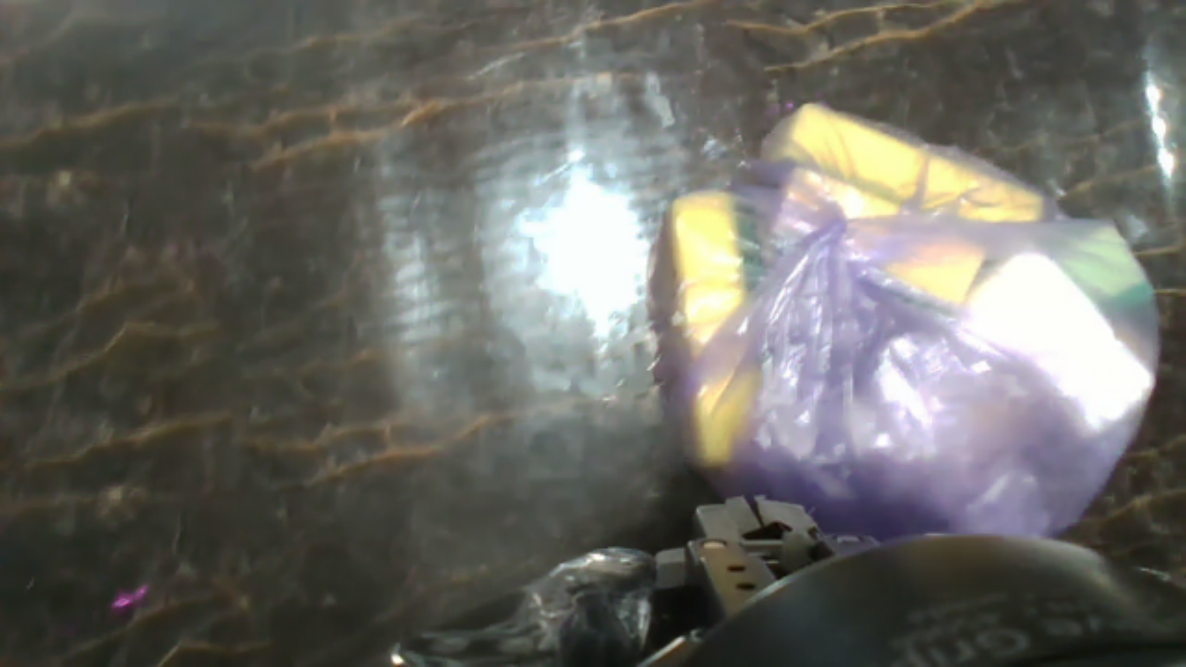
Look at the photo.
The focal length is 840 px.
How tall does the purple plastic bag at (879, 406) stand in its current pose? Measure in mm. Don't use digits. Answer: one hundred twenty-four millimetres
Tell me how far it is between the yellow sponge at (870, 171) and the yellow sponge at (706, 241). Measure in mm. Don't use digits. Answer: sixty-three millimetres
